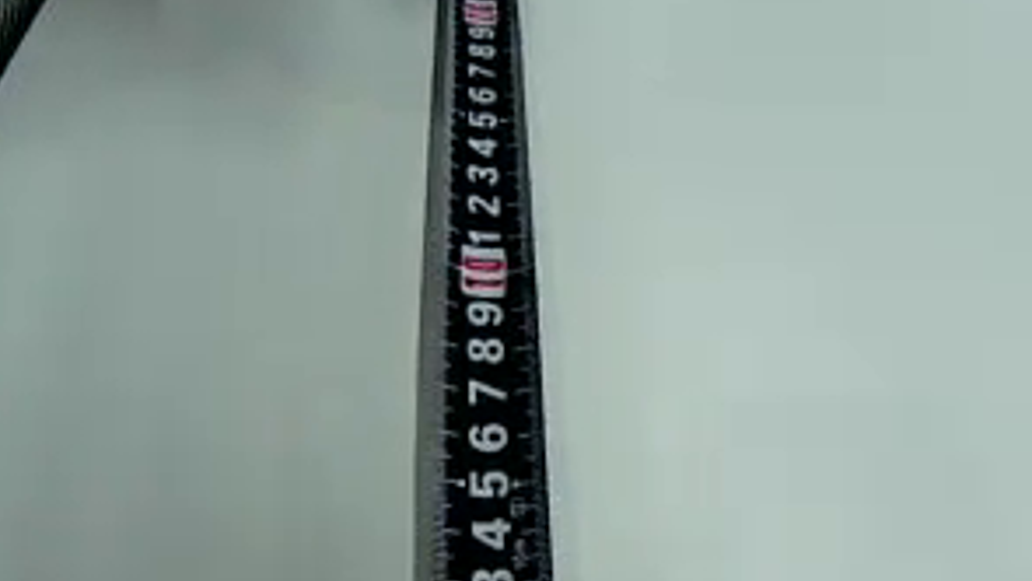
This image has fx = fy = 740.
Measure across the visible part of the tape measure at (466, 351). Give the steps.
True span: about 2.4 cm
Edges: (426, 354), (538, 348)
Span in pixels = sqrt((538 - 426)^2 + (354 - 348)^2) = 112 px
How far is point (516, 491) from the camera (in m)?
0.146
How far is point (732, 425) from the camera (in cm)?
16.7
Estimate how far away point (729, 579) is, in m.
0.151
